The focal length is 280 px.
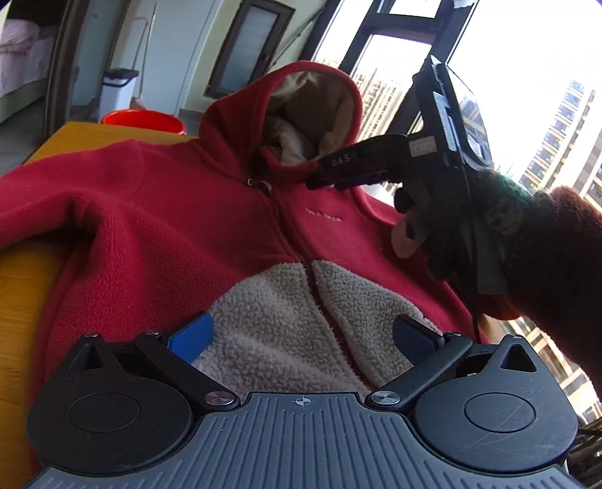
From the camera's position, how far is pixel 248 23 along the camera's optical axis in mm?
1721

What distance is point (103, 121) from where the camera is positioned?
77.6 centimetres

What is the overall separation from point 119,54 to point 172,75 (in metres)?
0.509

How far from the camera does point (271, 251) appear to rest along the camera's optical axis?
219mm

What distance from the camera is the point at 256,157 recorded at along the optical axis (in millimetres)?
319

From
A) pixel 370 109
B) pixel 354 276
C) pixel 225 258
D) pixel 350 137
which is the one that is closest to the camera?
pixel 225 258

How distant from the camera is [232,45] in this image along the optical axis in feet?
5.980

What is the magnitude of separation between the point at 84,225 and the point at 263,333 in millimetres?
126

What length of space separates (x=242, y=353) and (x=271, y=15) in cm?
253.6

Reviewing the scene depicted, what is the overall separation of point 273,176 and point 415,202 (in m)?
0.158

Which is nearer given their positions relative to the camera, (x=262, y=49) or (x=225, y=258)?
(x=225, y=258)

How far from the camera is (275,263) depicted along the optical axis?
0.207 metres

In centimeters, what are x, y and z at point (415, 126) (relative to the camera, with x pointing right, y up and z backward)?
(54.5, 57.9, -119.0)

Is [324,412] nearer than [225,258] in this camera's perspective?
Yes

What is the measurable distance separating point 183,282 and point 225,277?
0.027 m

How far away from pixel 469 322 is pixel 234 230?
0.794 ft

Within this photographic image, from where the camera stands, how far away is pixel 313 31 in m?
1.909

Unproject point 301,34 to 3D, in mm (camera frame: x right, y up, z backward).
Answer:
(-7, 1815, -1910)

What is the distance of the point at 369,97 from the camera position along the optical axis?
149.5cm

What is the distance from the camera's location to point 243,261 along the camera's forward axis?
19.8 centimetres

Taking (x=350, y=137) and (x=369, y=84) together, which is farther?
(x=369, y=84)

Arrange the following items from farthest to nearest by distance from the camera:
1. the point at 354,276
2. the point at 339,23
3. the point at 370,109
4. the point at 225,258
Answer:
1. the point at 339,23
2. the point at 370,109
3. the point at 354,276
4. the point at 225,258

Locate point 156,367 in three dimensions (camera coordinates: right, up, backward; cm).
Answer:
(-4.2, -3.5, -6.8)
